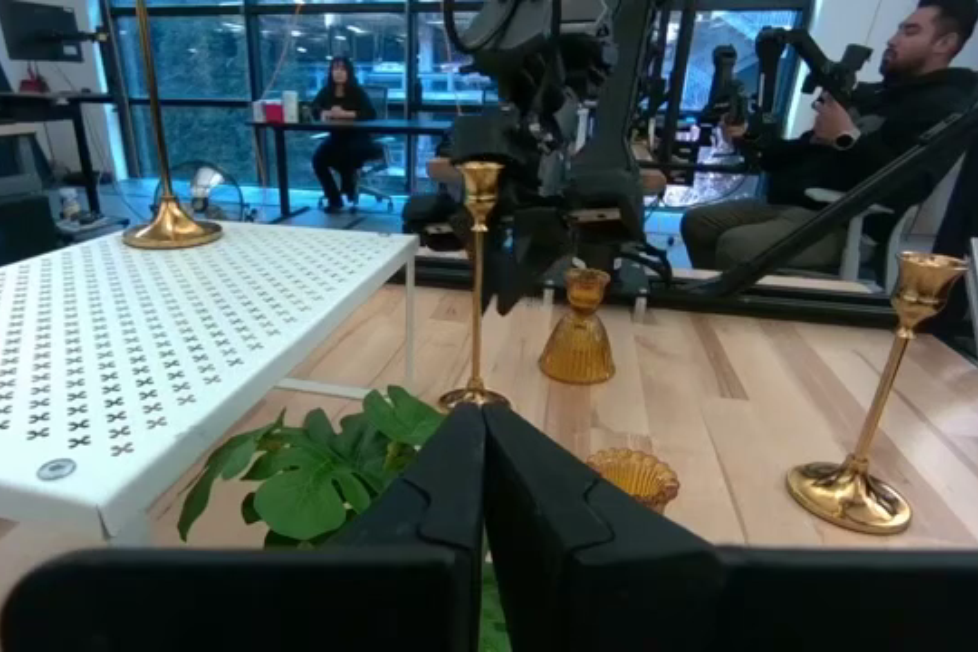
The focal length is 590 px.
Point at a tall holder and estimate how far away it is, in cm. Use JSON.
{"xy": [837, 491], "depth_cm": 37.0}
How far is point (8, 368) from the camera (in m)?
0.229
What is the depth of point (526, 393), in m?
0.512
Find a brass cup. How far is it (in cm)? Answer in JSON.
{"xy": [632, 469], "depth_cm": 25.4}
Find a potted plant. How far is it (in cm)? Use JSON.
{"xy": [323, 469], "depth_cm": 19.2}
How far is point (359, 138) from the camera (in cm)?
363.6
